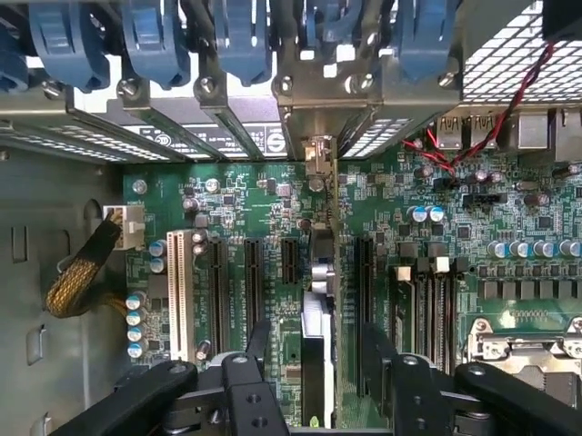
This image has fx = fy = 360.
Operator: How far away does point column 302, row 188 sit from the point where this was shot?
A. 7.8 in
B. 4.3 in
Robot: A
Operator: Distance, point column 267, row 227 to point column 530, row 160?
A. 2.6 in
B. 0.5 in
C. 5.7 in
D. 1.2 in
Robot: C
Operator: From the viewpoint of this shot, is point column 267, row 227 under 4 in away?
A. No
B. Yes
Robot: A
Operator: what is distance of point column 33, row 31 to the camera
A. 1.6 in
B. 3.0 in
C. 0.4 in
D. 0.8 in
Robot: B
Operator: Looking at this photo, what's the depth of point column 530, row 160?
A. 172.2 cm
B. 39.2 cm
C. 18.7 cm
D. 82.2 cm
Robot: C
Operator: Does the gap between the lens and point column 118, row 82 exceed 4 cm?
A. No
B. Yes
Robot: B
